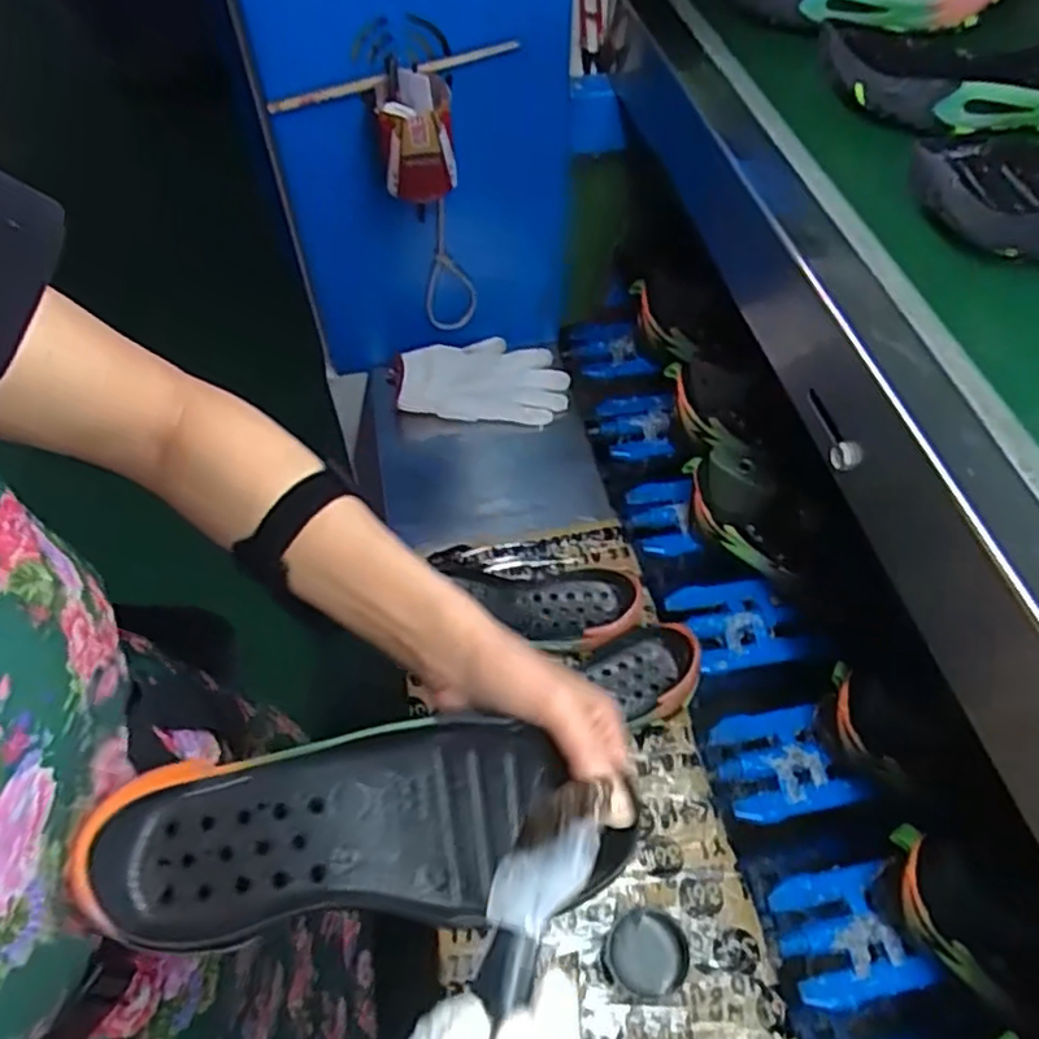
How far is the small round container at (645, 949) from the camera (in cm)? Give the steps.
Edges: (645, 908), (645, 1002)
Physical span ≈ 6.9 cm
Apparent span = 1002 - 908 = 94 px
Focal length ≈ 790 px
Distance from the camera = focal length × physical span / apparent span = 790 × 6.9 / 94 = 58.0 cm
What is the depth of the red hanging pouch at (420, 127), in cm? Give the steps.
Edges: (409, 68), (421, 204)
Physical span ≈ 12.2 cm
Apparent span = √((421 - 409)² + (204 - 68)²) = 137 px
Distance from the camera = focal length × physical span / apparent span = 790 × 12.2 / 137 = 70.4 cm
